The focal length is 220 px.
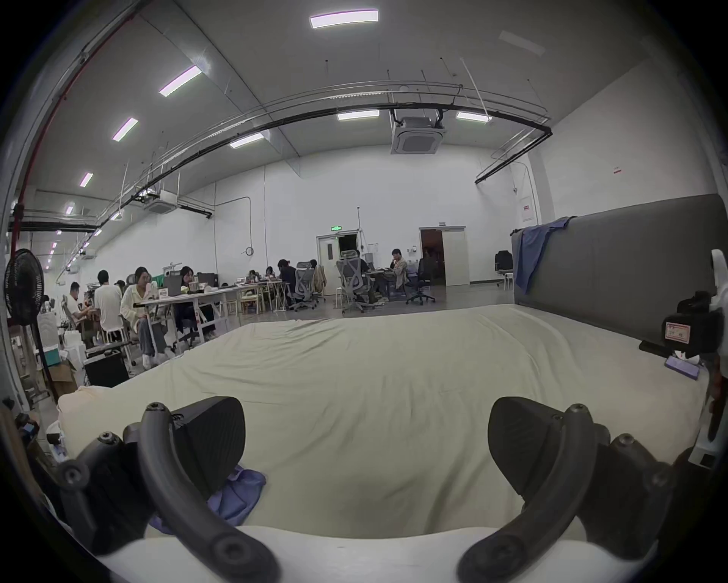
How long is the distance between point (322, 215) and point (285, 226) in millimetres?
1387

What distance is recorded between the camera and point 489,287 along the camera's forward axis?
6.116 meters

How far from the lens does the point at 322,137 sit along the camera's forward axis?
5857 millimetres

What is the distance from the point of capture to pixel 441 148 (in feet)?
21.372

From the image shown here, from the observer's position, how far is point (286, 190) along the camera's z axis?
7.019m

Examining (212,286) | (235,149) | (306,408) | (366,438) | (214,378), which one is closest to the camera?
(366,438)

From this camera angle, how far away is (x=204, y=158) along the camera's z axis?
16.853ft

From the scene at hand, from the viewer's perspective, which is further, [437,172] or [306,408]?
[437,172]

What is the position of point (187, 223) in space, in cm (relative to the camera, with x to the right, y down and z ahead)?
(-798.9, -308.4, 729.9)

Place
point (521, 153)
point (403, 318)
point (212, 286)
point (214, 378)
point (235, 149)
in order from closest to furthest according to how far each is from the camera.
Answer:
point (214, 378), point (403, 318), point (212, 286), point (521, 153), point (235, 149)

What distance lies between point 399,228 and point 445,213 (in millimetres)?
1730

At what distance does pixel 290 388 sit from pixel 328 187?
7.589 metres

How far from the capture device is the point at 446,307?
158.75 inches

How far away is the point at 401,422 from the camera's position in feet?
1.271

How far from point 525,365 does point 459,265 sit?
720.7 cm

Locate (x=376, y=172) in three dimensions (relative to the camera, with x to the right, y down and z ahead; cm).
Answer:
(42.8, -415.3, 680.1)

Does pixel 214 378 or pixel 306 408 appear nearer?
pixel 306 408

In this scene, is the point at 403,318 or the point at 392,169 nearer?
the point at 403,318

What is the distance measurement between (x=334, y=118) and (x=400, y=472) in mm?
7124

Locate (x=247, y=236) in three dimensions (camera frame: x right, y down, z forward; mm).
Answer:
(-4459, -2104, 7273)

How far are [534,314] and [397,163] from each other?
7428mm

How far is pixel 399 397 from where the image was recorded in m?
0.481

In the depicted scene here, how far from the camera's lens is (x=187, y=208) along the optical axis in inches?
226.15
